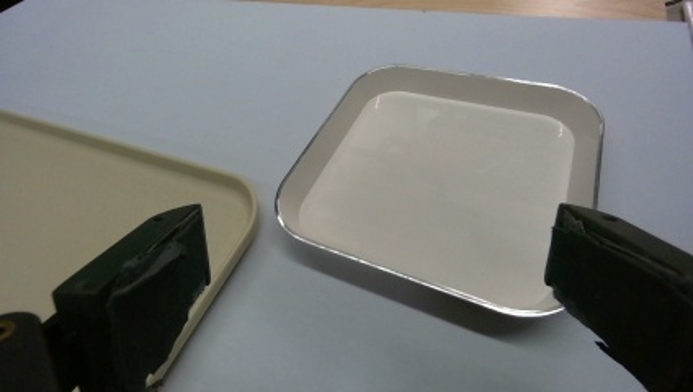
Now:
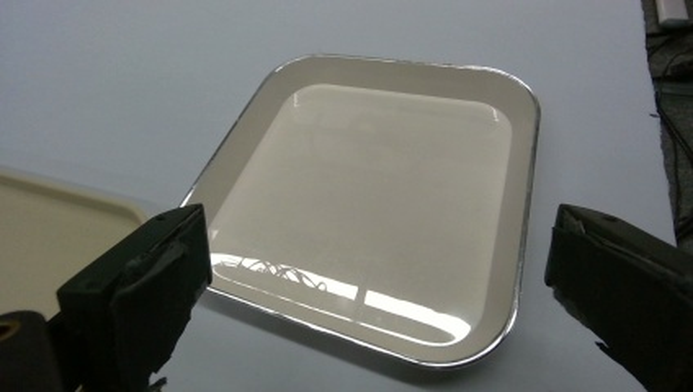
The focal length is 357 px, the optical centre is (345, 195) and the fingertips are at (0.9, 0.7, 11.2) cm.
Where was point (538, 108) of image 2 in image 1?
[602, 122]
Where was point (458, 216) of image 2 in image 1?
[524, 208]
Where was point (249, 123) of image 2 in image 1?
[339, 117]
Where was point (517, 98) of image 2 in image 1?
[581, 114]
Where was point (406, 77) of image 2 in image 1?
[479, 89]
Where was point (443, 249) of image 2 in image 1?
[510, 230]
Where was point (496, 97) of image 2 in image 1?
[561, 111]
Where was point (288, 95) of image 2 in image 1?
[370, 98]
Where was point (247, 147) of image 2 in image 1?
[336, 138]
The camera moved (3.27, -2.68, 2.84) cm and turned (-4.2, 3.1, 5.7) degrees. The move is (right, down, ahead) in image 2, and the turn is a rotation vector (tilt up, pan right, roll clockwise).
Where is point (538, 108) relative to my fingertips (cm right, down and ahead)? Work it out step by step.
Same point in image 1: (602, 122)
Lens distortion: small
With the camera's turn undone = (602, 122) rotated by (4.2, -3.1, -5.7) degrees = (569, 73)
Shift in y = 73 - 108 = -35 px
Pixels from centre = 73 - 195 = -122 px
Depth = (focal length * move down - pixels from centre * move ahead) / shift = (357 * (-2.68) - (-122) * 2.84) / (-35) = (-956.76 - (-346.48)) / (-35) = -610.28 / (-35) = 17.4 cm
Right of the camera = (x - centre x) * depth / focal length = (538 - 345) * 17.4 / 357 = 9.4 cm
Down from the camera = (y - centre y) * depth / focal length = (108 - 195) * 17.4 / 357 = -4.2 cm
Offset = (right, down, depth) - fingertips = (9.4, -4.2, 17.4) - (0.9, 0.7, 11.2) = (8.5, -4.9, 6.2) cm
Between the fingers? no
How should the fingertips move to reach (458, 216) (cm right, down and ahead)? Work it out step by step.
Same point in image 1: (524, 208)
Lens distortion: small
With the camera's turn undone = (524, 208) rotated by (4.2, -3.1, -5.7) degrees = (500, 165)
Shift in y = 165 - 216 = -51 px
Pixels from centre = 165 - 195 = -30 px
Depth = (focal length * move down - pixels from centre * move ahead) / shift = (357 * (-2.68) - (-30) * 2.84) / (-51) = (-956.76 - (-85.2)) / (-51) = -871.56 / (-51) = 17.1 cm
Right of the camera = (x - centre x) * depth / focal length = (458 - 345) * 17.1 / 357 = 5.4 cm
Down from the camera = (y - centre y) * depth / focal length = (216 - 195) * 17.1 / 357 = 1.0 cm
Offset = (right, down, depth) - fingertips = (5.4, 1.0, 17.1) - (0.9, 0.7, 11.2) = (4.5, 0.3, 5.9) cm
Between the fingers? no
